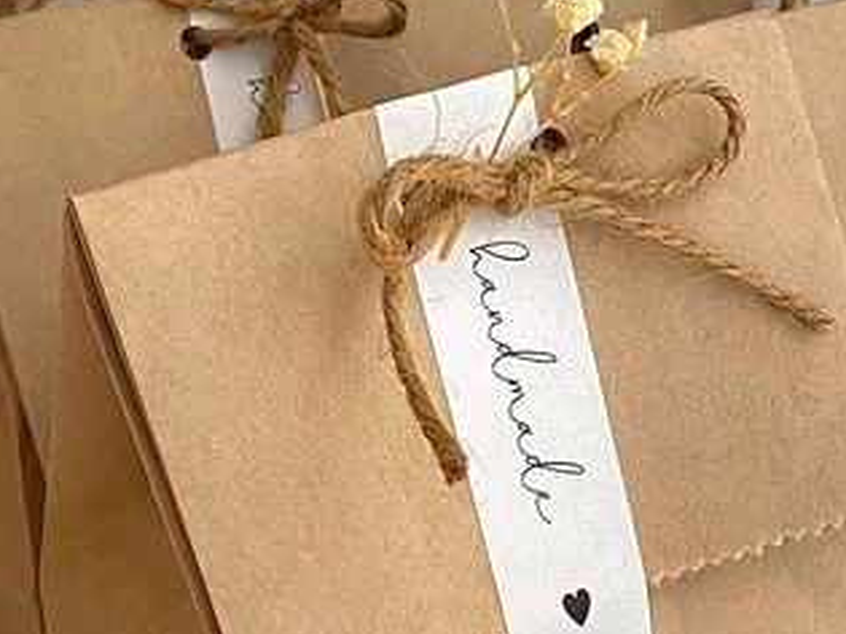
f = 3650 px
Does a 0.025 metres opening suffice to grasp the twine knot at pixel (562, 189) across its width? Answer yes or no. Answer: no
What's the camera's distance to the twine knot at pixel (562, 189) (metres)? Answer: 0.587 metres
